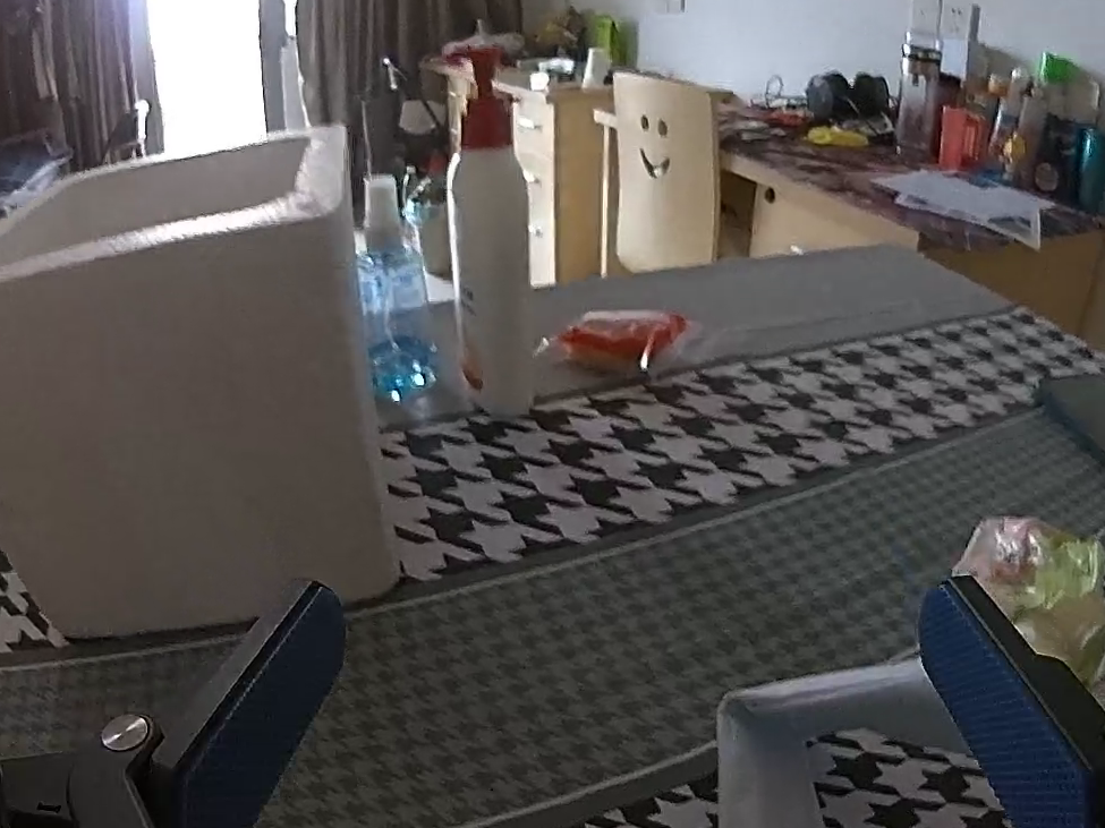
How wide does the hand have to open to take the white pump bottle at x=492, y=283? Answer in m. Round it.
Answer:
0.04 m wide.
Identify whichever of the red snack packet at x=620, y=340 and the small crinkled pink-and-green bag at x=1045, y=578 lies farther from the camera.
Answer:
The red snack packet.
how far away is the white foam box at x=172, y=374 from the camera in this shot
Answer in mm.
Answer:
The white foam box at x=172, y=374 sits about 186 mm away.
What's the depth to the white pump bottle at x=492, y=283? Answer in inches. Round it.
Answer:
I'd estimate 14 in.
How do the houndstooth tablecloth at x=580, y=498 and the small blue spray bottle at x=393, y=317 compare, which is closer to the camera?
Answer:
The closer one is the houndstooth tablecloth.
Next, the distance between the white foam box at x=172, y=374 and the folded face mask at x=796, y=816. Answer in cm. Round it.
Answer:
They're about 23 cm apart.
